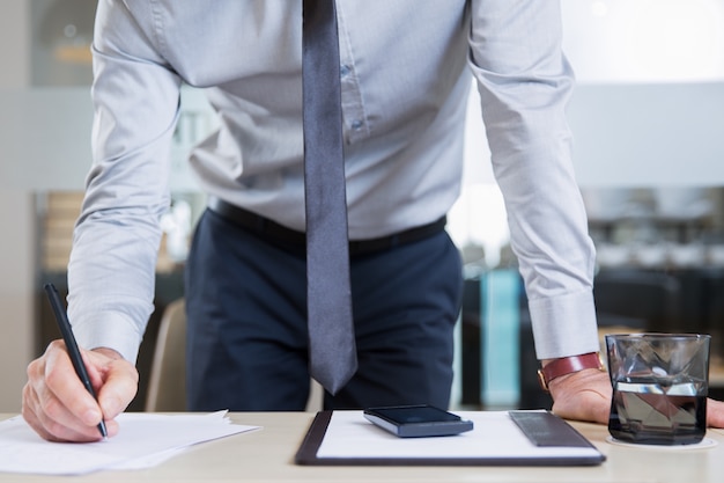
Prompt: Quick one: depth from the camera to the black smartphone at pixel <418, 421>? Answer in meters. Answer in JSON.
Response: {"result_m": 1.331}

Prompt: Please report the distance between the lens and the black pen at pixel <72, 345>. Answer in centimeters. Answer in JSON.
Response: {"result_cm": 139.0}

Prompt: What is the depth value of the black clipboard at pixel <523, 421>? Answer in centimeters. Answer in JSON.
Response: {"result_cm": 139.7}

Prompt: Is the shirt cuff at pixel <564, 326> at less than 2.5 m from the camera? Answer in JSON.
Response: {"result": true}

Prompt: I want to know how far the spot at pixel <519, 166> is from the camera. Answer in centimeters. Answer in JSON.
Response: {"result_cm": 168.9}

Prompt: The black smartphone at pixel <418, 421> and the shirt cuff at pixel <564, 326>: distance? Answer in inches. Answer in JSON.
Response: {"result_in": 13.6}

